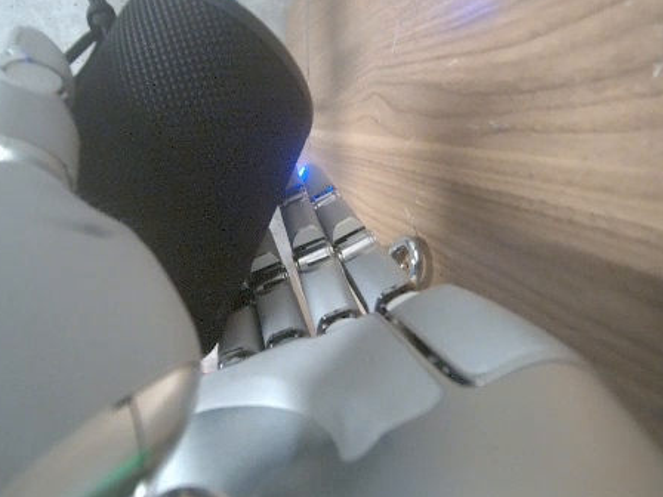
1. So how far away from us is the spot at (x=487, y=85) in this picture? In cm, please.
The spot at (x=487, y=85) has a depth from the camera of 19.0 centimetres.
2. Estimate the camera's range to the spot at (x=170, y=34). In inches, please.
The distance from the camera to the spot at (x=170, y=34) is 2.9 inches.
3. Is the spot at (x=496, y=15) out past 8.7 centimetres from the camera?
Yes
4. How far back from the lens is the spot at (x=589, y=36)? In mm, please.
Looking through the camera, the spot at (x=589, y=36) is about 142 millimetres away.
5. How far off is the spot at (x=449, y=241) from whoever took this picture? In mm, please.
The spot at (x=449, y=241) has a depth from the camera of 230 millimetres.
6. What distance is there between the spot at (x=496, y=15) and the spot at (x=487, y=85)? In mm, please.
Taking depth into account, the spot at (x=496, y=15) and the spot at (x=487, y=85) are 29 millimetres apart.
